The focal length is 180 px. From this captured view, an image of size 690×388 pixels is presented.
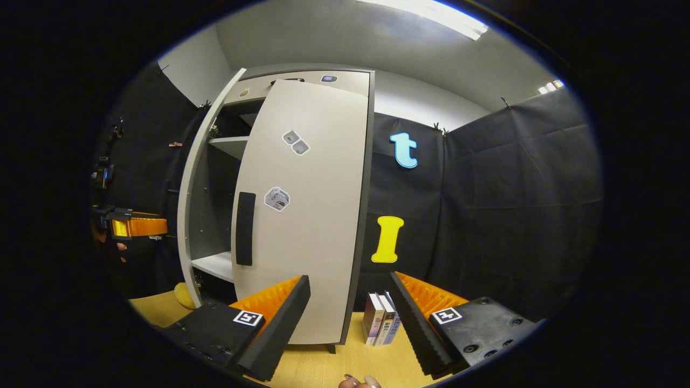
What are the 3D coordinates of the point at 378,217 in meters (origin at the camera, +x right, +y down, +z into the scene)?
(0.180, 0.123, 0.952)

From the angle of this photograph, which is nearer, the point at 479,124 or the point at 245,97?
the point at 245,97

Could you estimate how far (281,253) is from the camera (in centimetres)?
31.2

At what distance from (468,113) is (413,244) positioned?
2.346m

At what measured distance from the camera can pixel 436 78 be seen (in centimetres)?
165.2

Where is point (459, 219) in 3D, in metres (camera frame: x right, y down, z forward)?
(0.655, 0.137, 0.839)

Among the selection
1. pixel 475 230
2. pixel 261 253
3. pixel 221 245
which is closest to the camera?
pixel 261 253

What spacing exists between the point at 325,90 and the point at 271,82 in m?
0.203

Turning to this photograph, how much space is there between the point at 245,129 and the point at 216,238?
0.515m

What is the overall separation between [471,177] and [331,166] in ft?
2.919

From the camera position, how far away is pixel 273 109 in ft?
1.126

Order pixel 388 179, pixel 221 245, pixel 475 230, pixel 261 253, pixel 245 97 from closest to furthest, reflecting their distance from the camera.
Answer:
pixel 261 253, pixel 245 97, pixel 221 245, pixel 475 230, pixel 388 179

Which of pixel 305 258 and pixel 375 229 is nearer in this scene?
pixel 305 258

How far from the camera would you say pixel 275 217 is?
31.7 cm

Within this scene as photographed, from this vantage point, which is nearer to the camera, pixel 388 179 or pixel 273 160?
pixel 273 160

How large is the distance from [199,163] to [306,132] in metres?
0.368

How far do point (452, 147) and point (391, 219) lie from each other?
0.709 metres

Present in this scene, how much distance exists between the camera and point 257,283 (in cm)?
29.6

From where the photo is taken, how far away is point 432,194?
99.7 centimetres

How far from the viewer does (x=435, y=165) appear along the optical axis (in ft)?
3.369

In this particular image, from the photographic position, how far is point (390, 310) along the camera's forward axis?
0.441 meters

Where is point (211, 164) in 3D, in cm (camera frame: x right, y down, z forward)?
(-45.4, -13.0, 44.1)

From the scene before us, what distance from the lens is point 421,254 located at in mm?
951
